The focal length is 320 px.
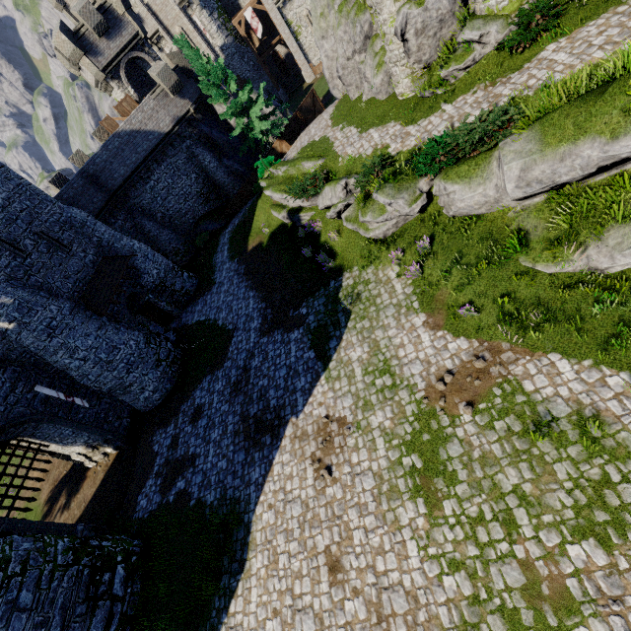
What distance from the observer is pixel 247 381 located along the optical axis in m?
15.8

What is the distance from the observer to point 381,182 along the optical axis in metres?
13.4

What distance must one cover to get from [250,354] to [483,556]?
12.7m

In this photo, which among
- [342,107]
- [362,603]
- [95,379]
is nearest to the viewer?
[362,603]

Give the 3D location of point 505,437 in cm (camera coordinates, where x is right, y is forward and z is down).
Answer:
(498, 827, 319)

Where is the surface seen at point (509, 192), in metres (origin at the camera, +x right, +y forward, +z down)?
(5.97, 9.73, -3.78)

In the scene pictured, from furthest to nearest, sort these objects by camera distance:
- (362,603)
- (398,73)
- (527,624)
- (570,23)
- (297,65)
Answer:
(297,65), (398,73), (570,23), (362,603), (527,624)

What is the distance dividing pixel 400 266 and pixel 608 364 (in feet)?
24.2

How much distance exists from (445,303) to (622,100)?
657 cm

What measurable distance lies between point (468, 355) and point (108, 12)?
3728cm

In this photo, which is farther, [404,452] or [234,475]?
[234,475]

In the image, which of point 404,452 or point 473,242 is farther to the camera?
point 473,242

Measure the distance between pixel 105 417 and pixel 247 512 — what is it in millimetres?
13296

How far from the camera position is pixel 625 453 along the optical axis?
6871 millimetres

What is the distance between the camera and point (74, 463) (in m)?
23.0

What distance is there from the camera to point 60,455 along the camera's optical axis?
20.0 meters

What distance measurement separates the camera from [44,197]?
796 inches

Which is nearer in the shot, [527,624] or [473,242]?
[527,624]

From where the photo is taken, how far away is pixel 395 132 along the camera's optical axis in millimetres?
15562

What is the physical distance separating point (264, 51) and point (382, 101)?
32.8 metres

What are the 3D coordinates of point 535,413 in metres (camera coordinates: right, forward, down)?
(5.69, 8.15, 2.53)

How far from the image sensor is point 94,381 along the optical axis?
18.2 metres

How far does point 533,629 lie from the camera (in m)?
6.33
